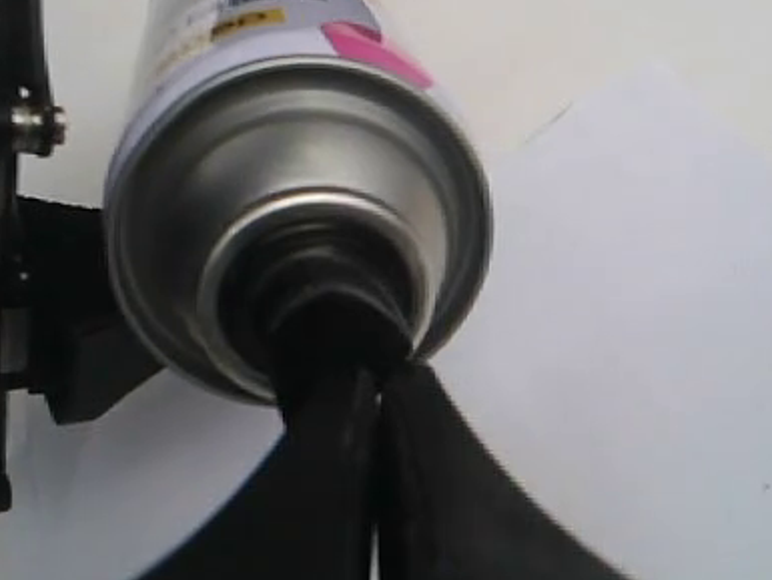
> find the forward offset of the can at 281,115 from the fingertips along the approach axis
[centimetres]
Approximately 2.8 centimetres.
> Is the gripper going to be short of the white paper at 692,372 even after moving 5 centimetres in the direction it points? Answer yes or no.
Yes.
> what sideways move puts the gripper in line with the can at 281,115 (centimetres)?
Left 1.2 centimetres.
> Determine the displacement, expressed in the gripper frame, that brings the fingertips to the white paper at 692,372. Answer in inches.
Right 3.0 inches, down 1.7 inches, forward 4.1 inches.
